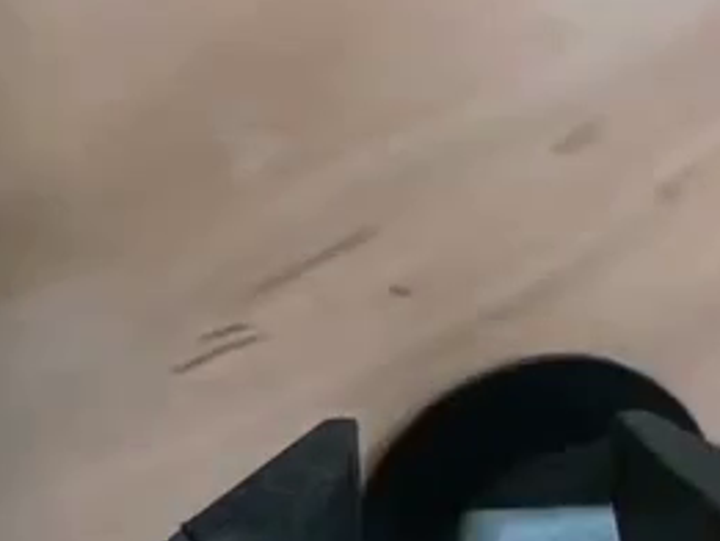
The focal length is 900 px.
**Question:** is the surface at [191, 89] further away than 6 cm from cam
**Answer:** yes

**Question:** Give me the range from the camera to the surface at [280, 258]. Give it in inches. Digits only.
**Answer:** 5.3

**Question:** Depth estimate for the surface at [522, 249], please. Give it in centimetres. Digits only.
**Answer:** 14.0

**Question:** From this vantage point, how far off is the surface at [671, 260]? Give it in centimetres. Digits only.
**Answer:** 14.4

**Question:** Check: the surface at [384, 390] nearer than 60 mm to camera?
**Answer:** no

